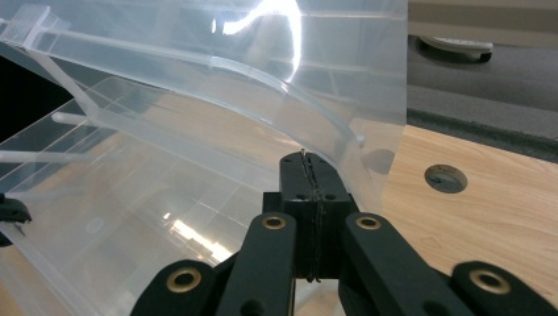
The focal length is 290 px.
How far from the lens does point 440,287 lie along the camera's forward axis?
0.170 ft

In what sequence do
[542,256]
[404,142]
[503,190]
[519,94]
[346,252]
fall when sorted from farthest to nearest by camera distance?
[519,94] → [404,142] → [503,190] → [542,256] → [346,252]

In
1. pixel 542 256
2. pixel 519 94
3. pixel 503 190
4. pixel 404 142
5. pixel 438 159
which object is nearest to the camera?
pixel 542 256

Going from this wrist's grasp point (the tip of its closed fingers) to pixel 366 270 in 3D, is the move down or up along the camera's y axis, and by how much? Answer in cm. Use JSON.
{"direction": "down", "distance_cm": 1.7}

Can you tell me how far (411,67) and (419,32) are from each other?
45.2cm

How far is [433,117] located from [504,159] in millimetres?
1061

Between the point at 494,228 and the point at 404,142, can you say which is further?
the point at 404,142

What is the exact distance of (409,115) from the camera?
4.496 feet

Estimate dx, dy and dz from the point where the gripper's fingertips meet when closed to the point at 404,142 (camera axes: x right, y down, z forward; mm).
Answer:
(180, -29, 314)

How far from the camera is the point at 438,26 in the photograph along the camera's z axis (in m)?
1.177

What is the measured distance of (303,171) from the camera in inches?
4.32

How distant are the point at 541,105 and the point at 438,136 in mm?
1282

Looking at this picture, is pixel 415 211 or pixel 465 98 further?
pixel 465 98

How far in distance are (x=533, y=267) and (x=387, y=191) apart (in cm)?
15.6

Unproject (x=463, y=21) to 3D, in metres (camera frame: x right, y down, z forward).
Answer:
(0.731, -0.535, 1.117)

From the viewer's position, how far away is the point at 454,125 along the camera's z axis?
50.30 inches

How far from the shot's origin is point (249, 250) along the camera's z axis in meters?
0.063

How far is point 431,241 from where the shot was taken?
31.4 centimetres

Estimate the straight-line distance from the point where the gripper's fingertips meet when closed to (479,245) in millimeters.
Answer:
294

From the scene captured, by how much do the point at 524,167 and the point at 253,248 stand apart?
440mm

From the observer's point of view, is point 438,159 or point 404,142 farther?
point 404,142

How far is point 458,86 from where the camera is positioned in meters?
1.462

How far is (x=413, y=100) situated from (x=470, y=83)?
31.9 centimetres

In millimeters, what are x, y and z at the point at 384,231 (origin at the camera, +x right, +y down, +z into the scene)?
(26, 18, 70)

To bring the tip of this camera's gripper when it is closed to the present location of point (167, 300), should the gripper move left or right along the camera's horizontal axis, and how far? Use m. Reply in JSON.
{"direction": "left", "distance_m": 0.029}

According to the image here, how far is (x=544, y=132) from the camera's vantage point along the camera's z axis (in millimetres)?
1169

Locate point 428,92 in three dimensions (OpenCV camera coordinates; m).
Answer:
(0.774, -0.334, 1.468)
